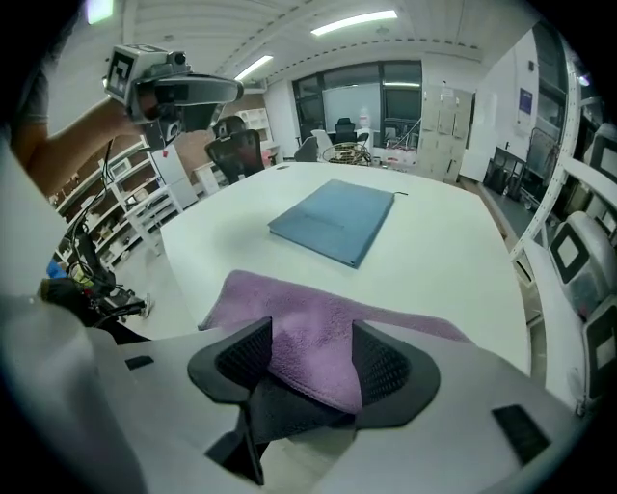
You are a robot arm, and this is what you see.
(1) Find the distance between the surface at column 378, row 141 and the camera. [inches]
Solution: The surface at column 378, row 141 sits about 113.6 in away.
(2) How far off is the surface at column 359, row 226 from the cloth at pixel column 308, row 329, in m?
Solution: The distance is about 0.153 m.
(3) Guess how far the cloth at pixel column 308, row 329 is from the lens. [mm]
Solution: 111 mm, roughly.
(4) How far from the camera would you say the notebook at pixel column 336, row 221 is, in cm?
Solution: It's roughly 21.6 cm from the lens.
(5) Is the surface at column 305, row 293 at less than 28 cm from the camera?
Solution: yes
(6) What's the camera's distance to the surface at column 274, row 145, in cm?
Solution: 406.9 cm or so.
